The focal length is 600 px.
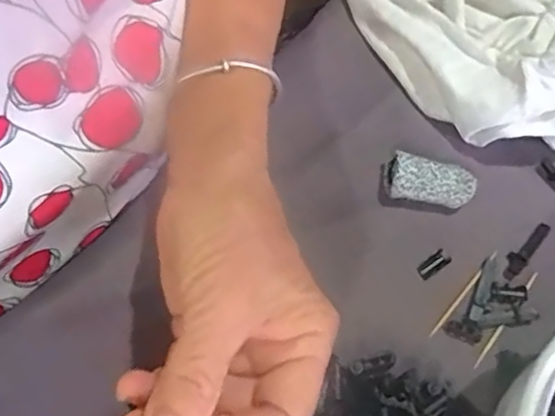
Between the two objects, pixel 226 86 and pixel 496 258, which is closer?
pixel 226 86

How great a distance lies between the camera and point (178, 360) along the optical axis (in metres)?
0.206

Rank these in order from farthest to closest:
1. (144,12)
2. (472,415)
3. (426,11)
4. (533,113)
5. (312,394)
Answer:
(426,11), (533,113), (472,415), (144,12), (312,394)

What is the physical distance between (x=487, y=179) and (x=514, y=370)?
105 mm

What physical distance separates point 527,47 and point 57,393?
301mm

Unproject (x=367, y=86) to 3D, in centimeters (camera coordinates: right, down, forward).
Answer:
(5.4, -7.2, 35.8)

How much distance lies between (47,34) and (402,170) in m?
0.189

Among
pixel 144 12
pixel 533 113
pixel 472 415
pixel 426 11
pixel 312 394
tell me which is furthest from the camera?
pixel 426 11

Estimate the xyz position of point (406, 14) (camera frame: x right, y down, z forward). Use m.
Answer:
(0.077, -0.116, 0.360)

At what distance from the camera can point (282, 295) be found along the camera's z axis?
0.225 meters

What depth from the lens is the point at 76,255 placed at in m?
0.309

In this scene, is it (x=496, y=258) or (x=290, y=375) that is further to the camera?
(x=496, y=258)

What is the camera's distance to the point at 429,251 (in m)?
0.322

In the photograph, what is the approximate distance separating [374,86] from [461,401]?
18.1 cm

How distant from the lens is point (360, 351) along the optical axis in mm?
295

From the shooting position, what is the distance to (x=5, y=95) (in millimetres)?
219

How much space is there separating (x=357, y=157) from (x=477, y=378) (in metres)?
0.132

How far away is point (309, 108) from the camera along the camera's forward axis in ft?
1.145

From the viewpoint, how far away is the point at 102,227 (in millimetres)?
313

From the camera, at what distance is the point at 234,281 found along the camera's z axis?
216 mm

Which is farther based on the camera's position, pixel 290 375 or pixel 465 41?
pixel 465 41

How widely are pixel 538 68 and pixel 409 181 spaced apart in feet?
0.287

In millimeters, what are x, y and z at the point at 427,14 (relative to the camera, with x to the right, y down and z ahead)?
(88, -114, 356)
